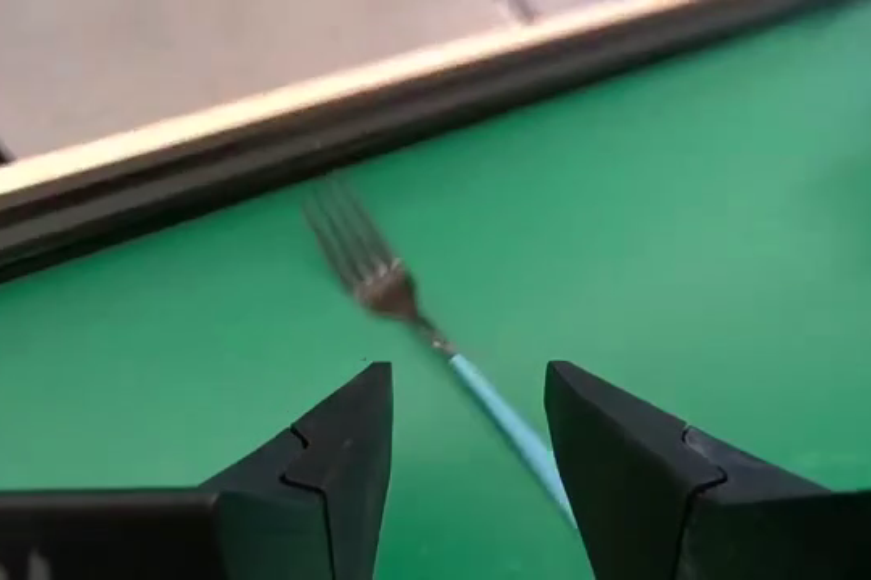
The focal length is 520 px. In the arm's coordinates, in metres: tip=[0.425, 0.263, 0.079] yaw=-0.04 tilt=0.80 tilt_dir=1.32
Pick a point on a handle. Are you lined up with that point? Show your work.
Handle: at (502, 422)
Where the gripper would land if lowered vertically: (409, 442)
Offset right in the image ≈ 0.033 m
Offset up in the image ≈ 0.006 m
Image right, in the arm's axes = (cos(yaw), sin(yaw)) = (cos(-0.04), sin(-0.04)) = (0.999, -0.040)
Image up, in the arm's axes = (-sin(yaw), cos(yaw)) = (0.040, 0.999)
Move = offset right × image right + offset up × image up = 0.033 × (0.999, -0.040) + 0.006 × (0.040, 0.999) = (0.033, 0.005) m
New position = tip + move = (0.425, 0.263) + (0.033, 0.005) = (0.458, 0.268) m
Length of the move = √(0.033² + 0.005²) = 0.033 m
Lined up (within 0.02 m)? 0.033 ≥ 0.02, so no
